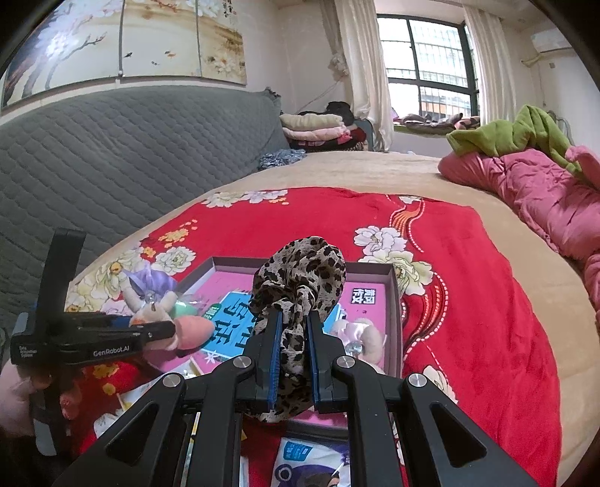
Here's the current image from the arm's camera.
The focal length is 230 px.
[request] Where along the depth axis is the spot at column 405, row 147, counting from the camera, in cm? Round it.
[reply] About 229cm from the camera.
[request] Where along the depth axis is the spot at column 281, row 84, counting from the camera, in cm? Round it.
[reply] About 202cm from the camera.
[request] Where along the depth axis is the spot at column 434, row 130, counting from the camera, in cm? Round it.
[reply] About 208cm from the camera.
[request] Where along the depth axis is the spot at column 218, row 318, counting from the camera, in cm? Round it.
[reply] About 29cm from the camera.
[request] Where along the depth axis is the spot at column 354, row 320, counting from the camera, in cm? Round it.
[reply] About 26cm from the camera.
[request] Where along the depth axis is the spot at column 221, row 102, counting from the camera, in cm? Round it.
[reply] About 102cm from the camera.
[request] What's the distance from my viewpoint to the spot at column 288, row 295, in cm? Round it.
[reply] Its depth is about 13cm.
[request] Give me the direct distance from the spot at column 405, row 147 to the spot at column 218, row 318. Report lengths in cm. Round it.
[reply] 280cm or so.
